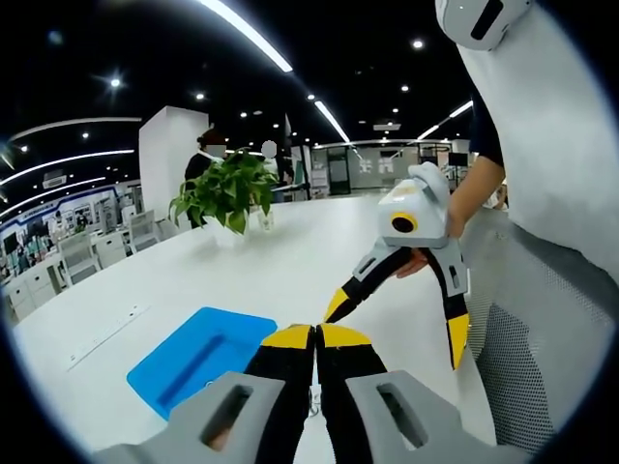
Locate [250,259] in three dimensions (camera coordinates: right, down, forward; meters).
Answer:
(-0.179, 0.076, 0.566)

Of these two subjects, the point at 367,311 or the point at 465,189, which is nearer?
the point at 465,189

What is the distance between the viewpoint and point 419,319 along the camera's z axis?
0.822 feet

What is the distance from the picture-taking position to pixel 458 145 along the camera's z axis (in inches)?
177.70

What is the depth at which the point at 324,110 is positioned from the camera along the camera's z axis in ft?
13.053

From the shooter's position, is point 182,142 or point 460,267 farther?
point 182,142

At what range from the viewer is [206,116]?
300.4 cm

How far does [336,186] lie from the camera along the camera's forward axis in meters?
5.486

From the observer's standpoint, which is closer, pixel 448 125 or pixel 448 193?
pixel 448 193

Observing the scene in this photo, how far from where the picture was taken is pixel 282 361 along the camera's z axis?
0.069 meters

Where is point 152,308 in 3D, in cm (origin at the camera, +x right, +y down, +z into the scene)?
(-34.5, 16.3, 31.4)

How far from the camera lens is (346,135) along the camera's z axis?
17.165 feet

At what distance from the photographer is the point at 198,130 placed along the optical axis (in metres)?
2.884

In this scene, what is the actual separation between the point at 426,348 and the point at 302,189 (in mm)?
1961

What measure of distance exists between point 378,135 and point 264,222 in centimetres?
547.3

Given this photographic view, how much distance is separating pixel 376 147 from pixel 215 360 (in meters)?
5.845

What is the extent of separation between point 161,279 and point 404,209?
0.608 metres

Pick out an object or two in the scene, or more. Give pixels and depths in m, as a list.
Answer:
- potted plant (227, 193): 0.587 m
